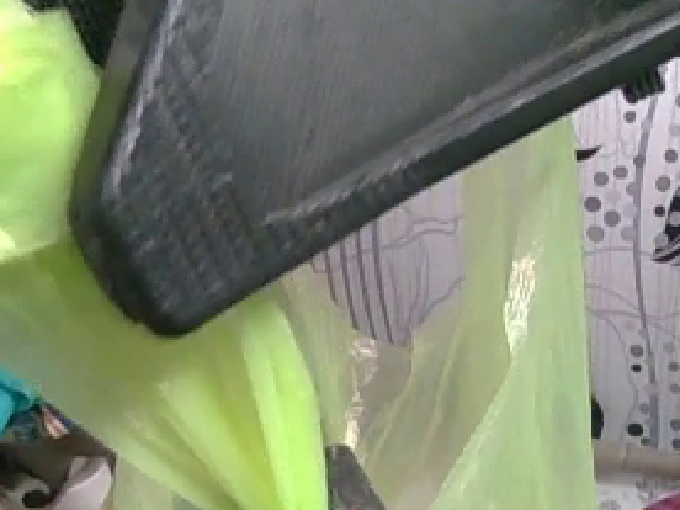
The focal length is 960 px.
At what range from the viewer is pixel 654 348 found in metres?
0.877

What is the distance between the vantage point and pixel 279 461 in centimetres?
9.4

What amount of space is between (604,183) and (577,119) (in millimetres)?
61

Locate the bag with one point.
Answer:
(250, 417)

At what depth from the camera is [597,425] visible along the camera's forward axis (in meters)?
0.932

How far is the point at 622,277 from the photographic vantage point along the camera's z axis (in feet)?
2.837

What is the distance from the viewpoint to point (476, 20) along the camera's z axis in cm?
8.9

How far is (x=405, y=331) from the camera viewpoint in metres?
0.988

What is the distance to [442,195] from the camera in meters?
0.909

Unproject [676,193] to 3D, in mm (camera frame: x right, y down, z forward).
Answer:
(281, -50, 815)

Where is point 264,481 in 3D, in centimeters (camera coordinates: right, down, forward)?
(-0.7, 2.3, 9.4)

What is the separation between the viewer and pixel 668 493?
0.776 metres
